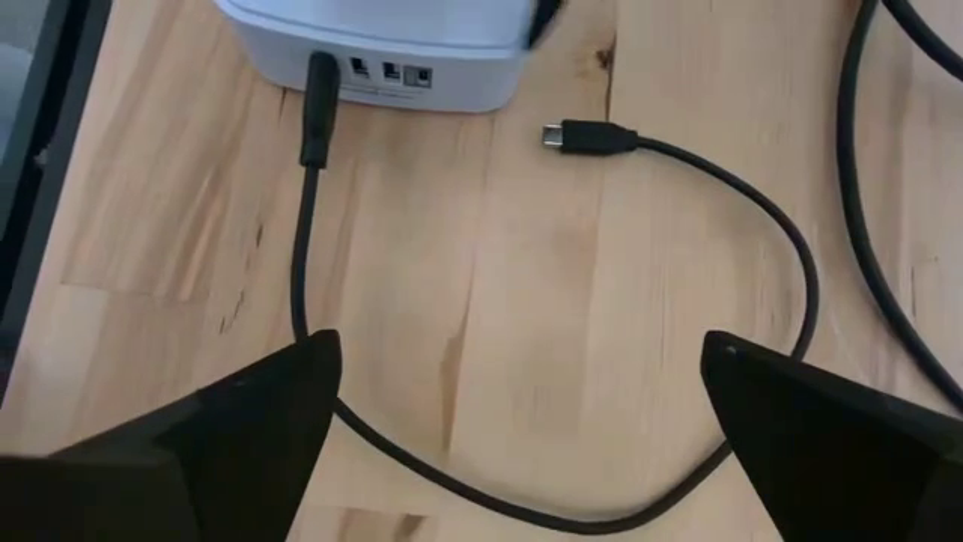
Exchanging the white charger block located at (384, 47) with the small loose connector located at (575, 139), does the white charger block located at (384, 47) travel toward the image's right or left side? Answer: right
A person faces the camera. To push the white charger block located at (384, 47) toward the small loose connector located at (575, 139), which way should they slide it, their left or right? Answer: left
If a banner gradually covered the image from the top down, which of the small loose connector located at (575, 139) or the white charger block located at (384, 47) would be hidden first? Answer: the white charger block
